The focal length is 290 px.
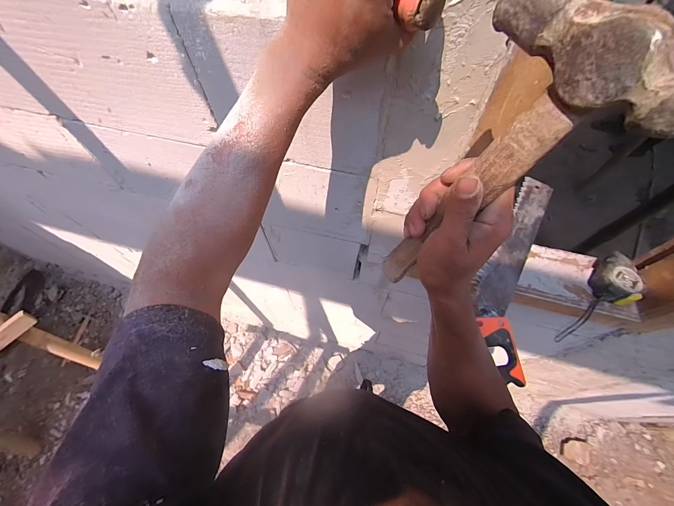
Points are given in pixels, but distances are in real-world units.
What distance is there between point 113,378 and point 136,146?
1.630 feet

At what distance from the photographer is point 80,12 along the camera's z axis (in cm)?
33.9

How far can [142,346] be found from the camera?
0.697ft

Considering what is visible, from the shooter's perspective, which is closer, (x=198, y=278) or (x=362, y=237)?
(x=198, y=278)

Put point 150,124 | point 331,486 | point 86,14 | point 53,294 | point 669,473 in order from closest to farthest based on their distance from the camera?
point 331,486
point 86,14
point 150,124
point 669,473
point 53,294

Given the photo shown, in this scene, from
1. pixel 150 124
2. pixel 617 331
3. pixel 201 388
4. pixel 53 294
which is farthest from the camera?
pixel 53 294

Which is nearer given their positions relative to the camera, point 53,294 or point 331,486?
point 331,486

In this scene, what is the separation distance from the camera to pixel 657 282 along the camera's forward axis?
531 millimetres

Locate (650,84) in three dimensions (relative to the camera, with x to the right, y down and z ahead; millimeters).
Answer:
(137, -74, 127)

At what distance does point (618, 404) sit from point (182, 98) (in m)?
1.537

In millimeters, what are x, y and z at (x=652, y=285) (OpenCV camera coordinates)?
(591, 60, 545)

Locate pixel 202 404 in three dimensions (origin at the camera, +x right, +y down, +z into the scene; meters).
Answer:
(-0.101, 0.114, 0.219)

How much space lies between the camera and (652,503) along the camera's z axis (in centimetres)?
110.8

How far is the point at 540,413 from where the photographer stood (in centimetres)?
124.2

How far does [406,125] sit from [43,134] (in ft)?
2.325

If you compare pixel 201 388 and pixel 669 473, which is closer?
pixel 201 388

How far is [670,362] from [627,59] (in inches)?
35.40

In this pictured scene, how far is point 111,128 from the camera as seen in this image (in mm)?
512

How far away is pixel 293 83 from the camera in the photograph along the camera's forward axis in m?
0.233

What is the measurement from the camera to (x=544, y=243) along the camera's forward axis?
83.20 inches

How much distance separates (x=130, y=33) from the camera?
34.3 cm

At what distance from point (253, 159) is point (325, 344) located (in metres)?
1.304
